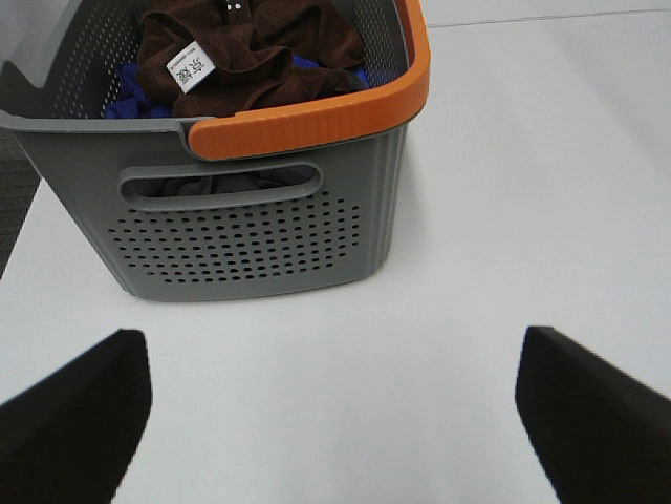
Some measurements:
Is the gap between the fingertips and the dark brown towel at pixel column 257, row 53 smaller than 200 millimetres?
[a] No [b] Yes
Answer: a
